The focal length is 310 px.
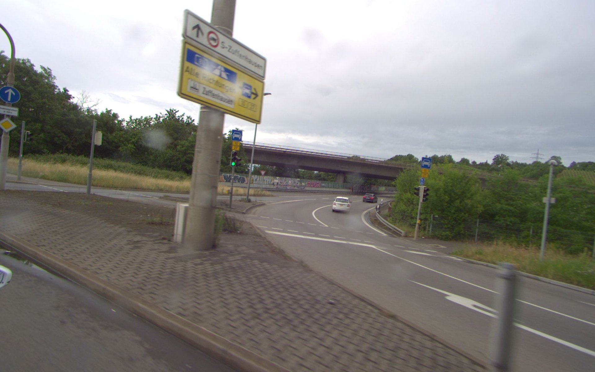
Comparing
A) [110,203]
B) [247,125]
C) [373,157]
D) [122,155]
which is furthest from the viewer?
[373,157]

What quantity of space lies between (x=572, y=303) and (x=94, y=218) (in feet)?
40.2

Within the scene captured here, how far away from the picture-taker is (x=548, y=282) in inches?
389

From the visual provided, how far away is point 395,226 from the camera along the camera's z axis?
22.2 metres

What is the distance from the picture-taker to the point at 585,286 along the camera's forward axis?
948 centimetres

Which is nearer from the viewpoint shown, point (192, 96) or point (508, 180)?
point (192, 96)

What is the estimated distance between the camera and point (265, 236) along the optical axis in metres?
9.40

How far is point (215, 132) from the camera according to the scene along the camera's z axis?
17.2 m

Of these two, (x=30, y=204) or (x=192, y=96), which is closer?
(x=192, y=96)

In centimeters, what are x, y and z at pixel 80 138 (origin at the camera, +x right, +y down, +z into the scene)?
(-2833, -694, 3973)

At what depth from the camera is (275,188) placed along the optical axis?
5803 cm

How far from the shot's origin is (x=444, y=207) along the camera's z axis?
717 inches

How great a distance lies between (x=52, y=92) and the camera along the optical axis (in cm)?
3892

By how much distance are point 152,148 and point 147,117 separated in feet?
55.9

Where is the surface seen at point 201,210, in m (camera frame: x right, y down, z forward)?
(-2.02, 0.32, 6.36)

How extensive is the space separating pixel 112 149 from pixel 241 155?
22889 millimetres

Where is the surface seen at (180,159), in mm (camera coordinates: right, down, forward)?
(-17412, -4980, 45065)

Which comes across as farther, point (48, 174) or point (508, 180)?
point (48, 174)

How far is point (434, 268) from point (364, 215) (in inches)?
836

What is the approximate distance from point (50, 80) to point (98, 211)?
49.4 metres

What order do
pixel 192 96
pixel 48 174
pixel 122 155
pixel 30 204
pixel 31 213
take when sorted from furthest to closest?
pixel 122 155, pixel 48 174, pixel 30 204, pixel 31 213, pixel 192 96

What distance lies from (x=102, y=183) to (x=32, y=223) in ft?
56.3

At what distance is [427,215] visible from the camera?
19064mm
